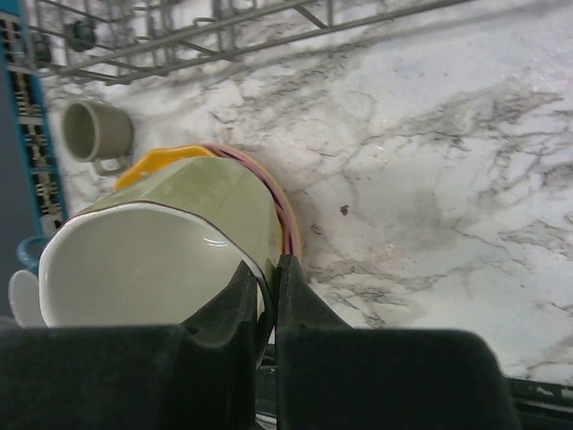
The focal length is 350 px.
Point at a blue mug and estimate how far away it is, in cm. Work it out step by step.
Position in the image: (30, 260)
Edge pixels: (25, 265), (35, 237)
Apparent size = √((35 − 25)² + (265 − 237)²) = 30 px
Actual size ≈ 3.6 cm
Depth = focal length × actual size ÷ apparent size = 350 × 3.6 ÷ 30 = 42.0 cm
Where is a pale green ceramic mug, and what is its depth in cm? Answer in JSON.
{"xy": [118, 266], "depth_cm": 14.9}
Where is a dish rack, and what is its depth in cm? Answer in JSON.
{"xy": [30, 121], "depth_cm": 46.7}
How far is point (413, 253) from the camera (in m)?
0.291
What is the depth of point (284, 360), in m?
0.043
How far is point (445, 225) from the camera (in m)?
0.276
